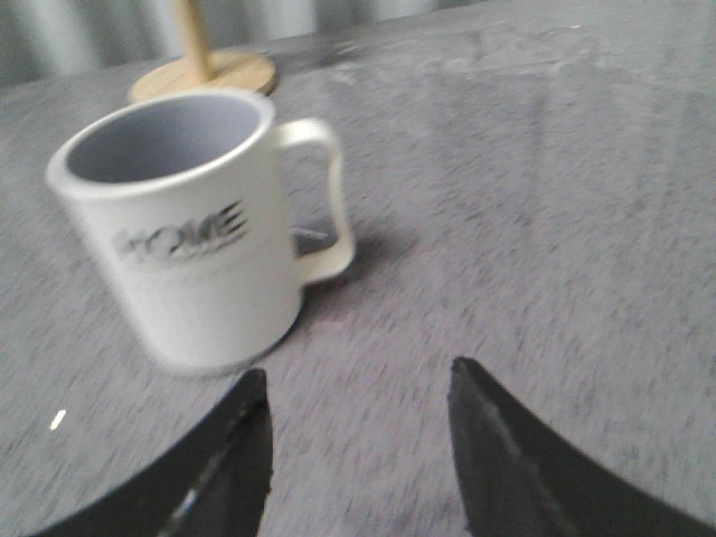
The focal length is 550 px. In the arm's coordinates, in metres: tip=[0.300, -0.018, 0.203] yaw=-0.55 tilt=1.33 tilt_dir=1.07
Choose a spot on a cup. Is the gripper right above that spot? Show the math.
Cup: pixel (191, 235)
Going straight down, the gripper lands: below the image
Error right in the image ≈ -0.059 m
Error up in the image ≈ 0.086 m
Image right, in the arm's axes = (cos(yaw), sin(yaw)) = (cos(-0.55), sin(-0.55)) = (0.853, -0.523)
Image up, in the arm's axes = (-sin(yaw), cos(yaw)) = (0.523, 0.853)
Move = error right × image right + error up × image up = -0.059 × (0.853, -0.523) + 0.086 × (0.523, 0.853) = (-0.005, 0.104) m
New position = tip + move = (0.300, -0.018) + (-0.005, 0.104) = (0.295, 0.086) m
Distance to move = √((-0.005)² + 0.104²) = 0.104 m
Lined up (within 0.02 m)? 0.104 ≥ 0.02, so no
